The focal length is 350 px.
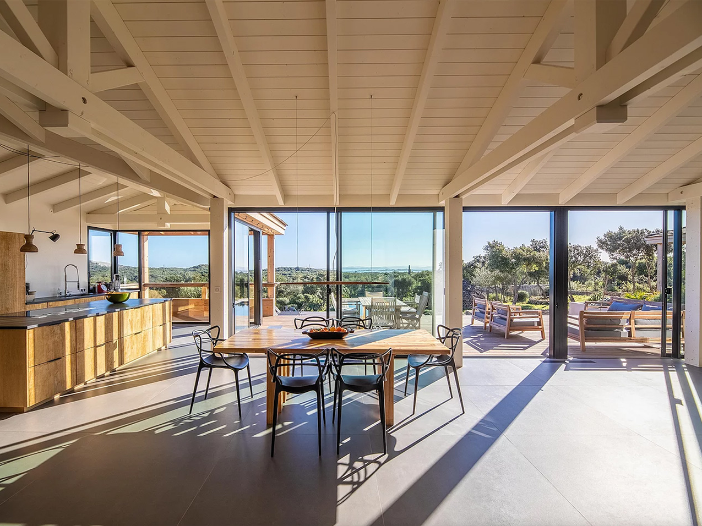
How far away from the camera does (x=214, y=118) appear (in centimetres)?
378

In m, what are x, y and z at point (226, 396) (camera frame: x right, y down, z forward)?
(-1.44, 1.54, 3.97)

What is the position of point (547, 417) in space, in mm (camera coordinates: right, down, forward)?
(1916, 1520, 3512)

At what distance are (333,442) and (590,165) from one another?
15.6 ft

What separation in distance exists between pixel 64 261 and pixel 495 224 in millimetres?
8052

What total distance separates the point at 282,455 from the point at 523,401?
106 inches

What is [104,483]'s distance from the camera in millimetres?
2372

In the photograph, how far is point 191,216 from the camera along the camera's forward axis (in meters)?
7.20

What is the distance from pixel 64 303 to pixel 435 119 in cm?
662

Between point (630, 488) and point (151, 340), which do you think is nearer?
point (630, 488)

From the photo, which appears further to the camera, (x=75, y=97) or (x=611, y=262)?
(x=611, y=262)

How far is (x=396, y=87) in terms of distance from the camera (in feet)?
11.3

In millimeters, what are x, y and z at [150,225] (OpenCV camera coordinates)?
(-4329, -816, 7390)

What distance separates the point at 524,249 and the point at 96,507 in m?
6.20

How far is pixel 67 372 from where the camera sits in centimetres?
391

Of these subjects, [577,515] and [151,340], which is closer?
[577,515]

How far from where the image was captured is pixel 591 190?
5527 mm

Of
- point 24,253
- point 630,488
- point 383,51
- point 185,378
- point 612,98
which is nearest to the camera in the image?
point 612,98

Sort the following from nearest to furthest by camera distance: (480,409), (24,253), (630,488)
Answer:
1. (630,488)
2. (480,409)
3. (24,253)

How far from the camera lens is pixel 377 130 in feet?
13.4

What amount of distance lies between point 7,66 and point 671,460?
4.97m

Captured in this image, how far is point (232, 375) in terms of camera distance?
188 inches

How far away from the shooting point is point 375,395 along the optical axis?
13.3ft
